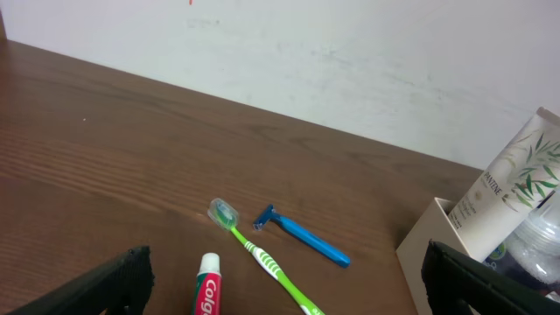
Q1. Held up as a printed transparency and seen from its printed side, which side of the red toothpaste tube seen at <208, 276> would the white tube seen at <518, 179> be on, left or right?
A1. right

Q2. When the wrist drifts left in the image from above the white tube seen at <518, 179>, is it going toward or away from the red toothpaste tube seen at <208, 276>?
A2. toward

